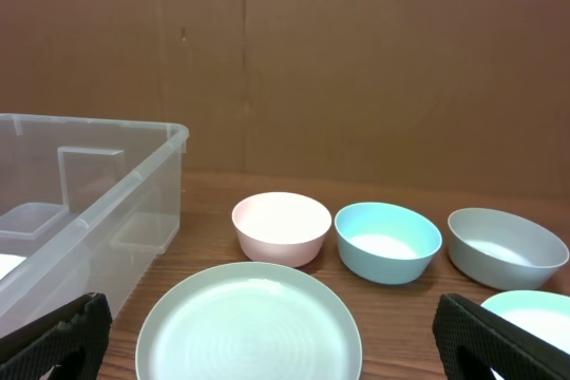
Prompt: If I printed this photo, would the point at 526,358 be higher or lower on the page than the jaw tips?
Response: lower

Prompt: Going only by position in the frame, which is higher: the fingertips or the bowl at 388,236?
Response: the bowl at 388,236

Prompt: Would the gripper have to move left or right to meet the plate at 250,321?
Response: left

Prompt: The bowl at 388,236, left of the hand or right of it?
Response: right

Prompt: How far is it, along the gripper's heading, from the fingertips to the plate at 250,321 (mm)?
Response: 172

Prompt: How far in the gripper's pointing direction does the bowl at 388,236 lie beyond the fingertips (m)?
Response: 0.310

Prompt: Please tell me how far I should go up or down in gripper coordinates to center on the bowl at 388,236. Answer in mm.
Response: down by 172

